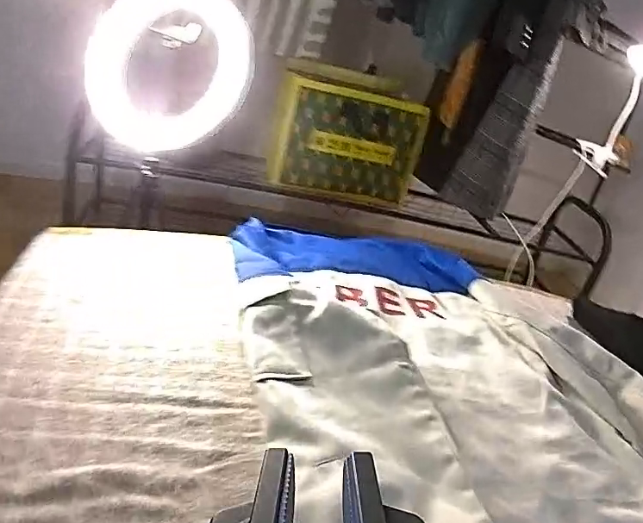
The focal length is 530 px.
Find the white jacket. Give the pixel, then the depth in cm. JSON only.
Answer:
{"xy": [402, 409], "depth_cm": 45.8}

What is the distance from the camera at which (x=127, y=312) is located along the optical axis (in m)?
0.558

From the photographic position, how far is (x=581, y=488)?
1.450 feet

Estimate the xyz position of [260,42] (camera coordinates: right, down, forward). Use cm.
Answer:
(-13.6, -50.8, 114.1)

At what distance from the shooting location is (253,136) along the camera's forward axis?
1.285 meters

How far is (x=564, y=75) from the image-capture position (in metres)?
1.474

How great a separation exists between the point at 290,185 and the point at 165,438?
903 millimetres

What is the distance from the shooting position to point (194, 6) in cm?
69.1

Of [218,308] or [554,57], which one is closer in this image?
[218,308]

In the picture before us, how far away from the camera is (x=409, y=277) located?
75.6 centimetres

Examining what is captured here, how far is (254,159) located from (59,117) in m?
0.741

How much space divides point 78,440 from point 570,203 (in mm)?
1598

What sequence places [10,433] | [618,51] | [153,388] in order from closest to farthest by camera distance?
[10,433] → [153,388] → [618,51]

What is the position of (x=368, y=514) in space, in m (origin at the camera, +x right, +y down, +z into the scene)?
(0.009, 0.046, 0.087)

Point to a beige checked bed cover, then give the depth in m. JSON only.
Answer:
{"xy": [74, 443], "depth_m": 0.387}

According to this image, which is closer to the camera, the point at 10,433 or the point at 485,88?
the point at 10,433

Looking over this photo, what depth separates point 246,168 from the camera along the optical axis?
131.0 cm

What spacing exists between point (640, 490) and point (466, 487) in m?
0.244

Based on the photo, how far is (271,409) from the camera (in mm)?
440
